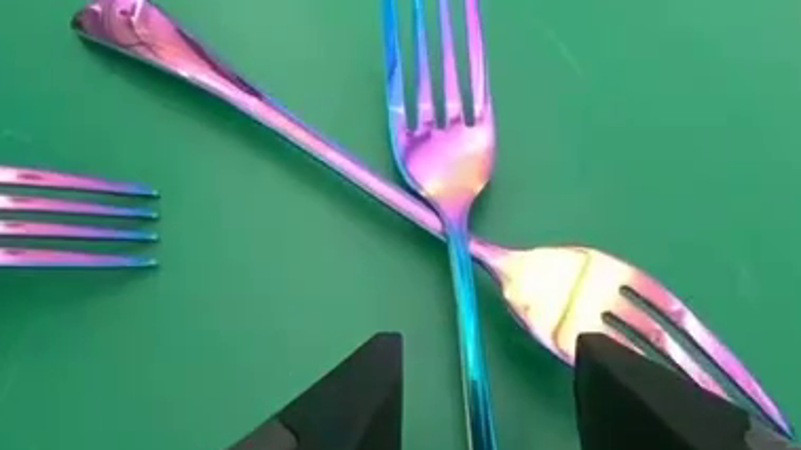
How should I move — left/right, up/down — so the gripper aims at the iridescent fork near 444,148?
left 1 cm, up 2 cm
How far ahead, along the approach direction, is the iridescent fork near 444,148 from the gripper fingers?
6 cm
